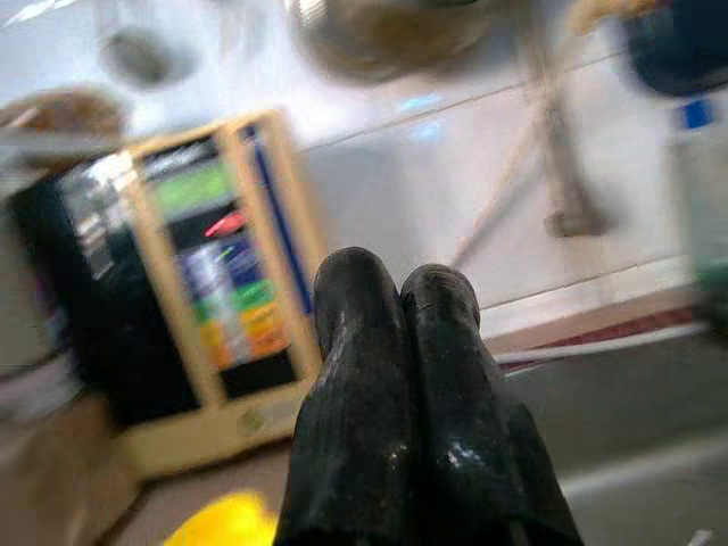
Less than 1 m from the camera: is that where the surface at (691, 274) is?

yes

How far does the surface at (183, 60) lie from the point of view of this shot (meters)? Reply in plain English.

Roughly 0.524 m from the viewpoint.

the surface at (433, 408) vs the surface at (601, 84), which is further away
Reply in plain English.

The surface at (601, 84) is the farther one.

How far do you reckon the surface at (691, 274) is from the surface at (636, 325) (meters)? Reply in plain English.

Approximately 0.103 m.

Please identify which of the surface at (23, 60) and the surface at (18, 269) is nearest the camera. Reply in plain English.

The surface at (18, 269), I think.

